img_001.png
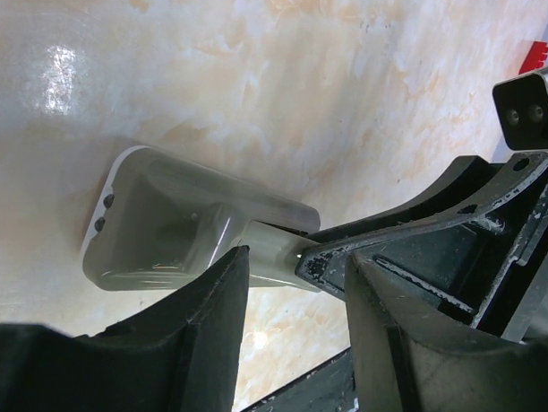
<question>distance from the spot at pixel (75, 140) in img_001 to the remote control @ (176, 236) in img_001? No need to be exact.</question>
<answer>around 50mm</answer>
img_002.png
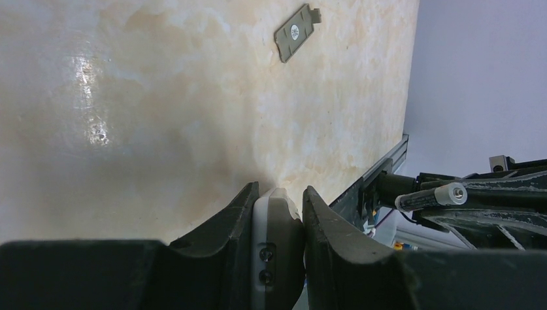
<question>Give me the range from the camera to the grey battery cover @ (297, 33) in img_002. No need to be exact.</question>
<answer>around 224mm</answer>
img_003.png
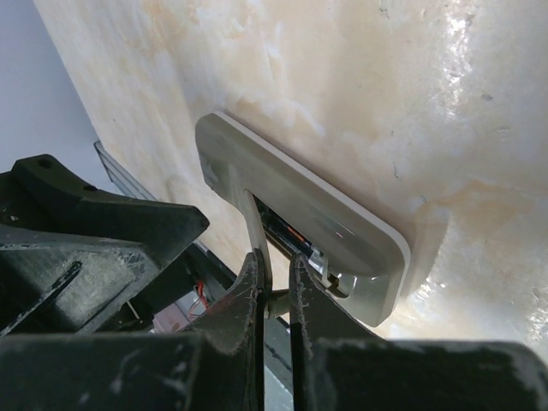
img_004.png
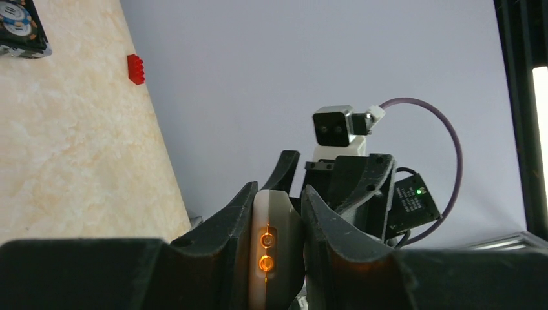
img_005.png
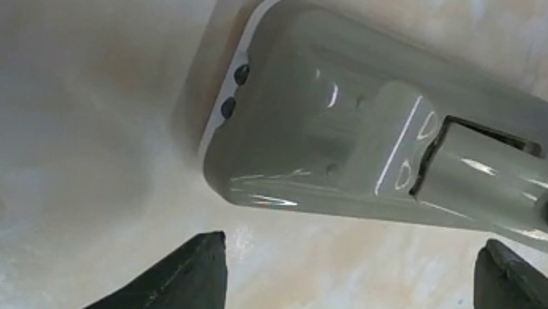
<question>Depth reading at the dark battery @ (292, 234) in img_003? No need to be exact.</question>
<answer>around 162mm</answer>
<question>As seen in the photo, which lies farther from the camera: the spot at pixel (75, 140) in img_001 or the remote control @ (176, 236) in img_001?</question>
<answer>the remote control @ (176, 236) in img_001</answer>
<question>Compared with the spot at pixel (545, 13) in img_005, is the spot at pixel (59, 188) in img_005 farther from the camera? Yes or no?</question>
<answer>no</answer>
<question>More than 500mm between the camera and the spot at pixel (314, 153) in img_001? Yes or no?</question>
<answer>no</answer>
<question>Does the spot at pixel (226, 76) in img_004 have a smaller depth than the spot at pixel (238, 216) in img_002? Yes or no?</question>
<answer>no</answer>
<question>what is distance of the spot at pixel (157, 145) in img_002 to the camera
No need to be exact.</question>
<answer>around 140mm</answer>
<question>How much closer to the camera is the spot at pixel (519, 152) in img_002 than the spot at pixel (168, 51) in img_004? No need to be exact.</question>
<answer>139mm</answer>
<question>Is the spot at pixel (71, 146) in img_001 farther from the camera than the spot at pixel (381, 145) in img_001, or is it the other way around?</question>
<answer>the spot at pixel (381, 145) in img_001</answer>
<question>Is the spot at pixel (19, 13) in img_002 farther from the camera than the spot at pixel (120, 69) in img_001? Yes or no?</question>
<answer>no</answer>
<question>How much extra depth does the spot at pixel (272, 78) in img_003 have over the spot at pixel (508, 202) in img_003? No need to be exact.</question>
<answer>around 57mm</answer>
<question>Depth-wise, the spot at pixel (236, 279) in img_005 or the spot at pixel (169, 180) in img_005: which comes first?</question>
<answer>the spot at pixel (169, 180) in img_005</answer>
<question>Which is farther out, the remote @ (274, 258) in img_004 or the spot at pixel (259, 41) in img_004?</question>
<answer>the spot at pixel (259, 41) in img_004</answer>
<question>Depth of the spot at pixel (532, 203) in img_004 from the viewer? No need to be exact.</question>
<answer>around 2070mm</answer>
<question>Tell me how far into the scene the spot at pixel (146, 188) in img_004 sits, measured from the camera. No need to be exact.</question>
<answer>around 600mm</answer>
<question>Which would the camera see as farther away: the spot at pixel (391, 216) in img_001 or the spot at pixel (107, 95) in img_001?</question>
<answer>the spot at pixel (391, 216) in img_001</answer>
